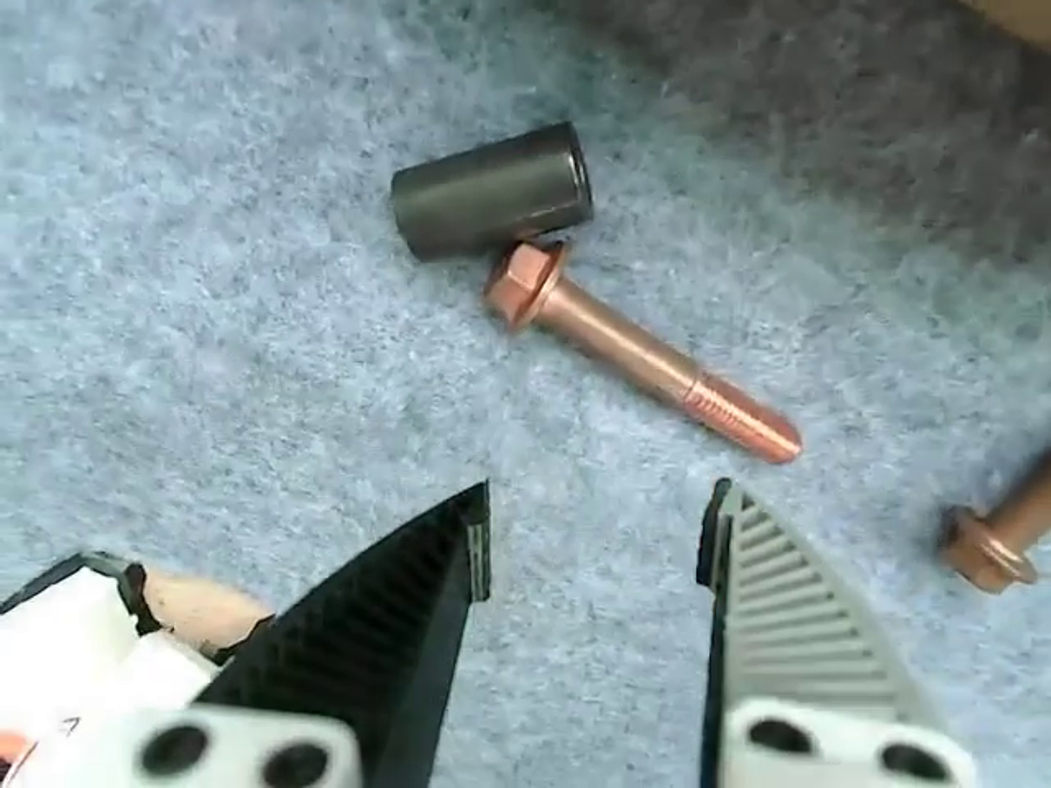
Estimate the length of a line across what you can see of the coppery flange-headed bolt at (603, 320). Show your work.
True span ≈ 6.7 cm
Edges: (500, 266), (786, 417)
Span in pixels = √((786 - 500)² + (417 - 266)²) = 323 px
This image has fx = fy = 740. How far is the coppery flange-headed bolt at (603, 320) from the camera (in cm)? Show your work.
Distance = focal length × true span / span in pixels = 740 × 6.7 / 323 = 15.3 cm
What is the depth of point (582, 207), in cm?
13.2
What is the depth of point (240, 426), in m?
0.177
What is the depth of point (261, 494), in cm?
18.7
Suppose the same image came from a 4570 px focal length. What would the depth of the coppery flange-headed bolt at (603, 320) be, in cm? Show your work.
Distance = focal length × true span / span in pixels = 4570 × 6.7 / 323 = 94.8 cm
